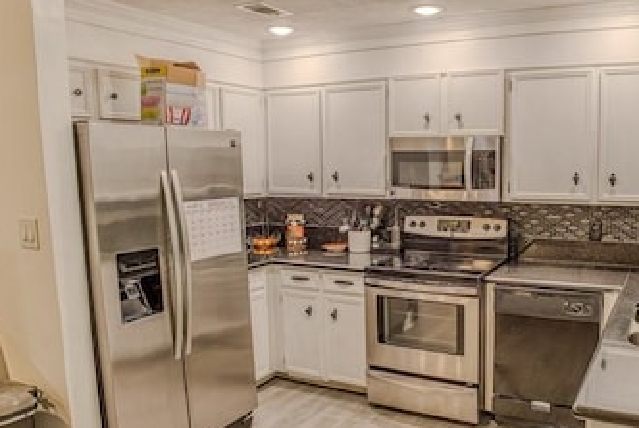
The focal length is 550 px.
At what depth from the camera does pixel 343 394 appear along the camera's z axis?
12.2 feet

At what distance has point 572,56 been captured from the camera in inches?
119

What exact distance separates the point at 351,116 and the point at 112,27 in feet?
4.86

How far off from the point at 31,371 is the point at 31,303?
0.30 m

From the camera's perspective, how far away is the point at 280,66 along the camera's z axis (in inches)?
169

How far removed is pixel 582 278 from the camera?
2.85m

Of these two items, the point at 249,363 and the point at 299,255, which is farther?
the point at 299,255

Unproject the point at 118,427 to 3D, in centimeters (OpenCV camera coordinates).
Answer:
(-84, 93, 261)

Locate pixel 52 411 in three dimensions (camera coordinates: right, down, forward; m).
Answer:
(-1.09, 0.84, 2.58)

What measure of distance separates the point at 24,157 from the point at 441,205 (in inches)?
94.2

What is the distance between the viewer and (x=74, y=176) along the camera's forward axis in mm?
2499

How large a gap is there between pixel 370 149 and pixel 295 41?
1.00m

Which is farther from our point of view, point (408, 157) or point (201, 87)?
point (408, 157)

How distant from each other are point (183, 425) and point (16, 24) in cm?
188

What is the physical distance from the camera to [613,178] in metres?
2.90

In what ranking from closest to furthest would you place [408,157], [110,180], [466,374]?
[110,180]
[466,374]
[408,157]

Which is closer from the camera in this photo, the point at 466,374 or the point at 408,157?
the point at 466,374

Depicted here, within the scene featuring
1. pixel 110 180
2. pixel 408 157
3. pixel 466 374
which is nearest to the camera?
pixel 110 180

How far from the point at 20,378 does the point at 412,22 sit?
2.85 metres

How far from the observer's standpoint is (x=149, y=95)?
283 cm

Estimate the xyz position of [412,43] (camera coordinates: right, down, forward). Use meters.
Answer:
(0.63, -1.11, 3.60)

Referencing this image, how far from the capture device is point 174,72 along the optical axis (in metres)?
2.85

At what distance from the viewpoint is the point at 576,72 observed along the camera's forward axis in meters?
3.00
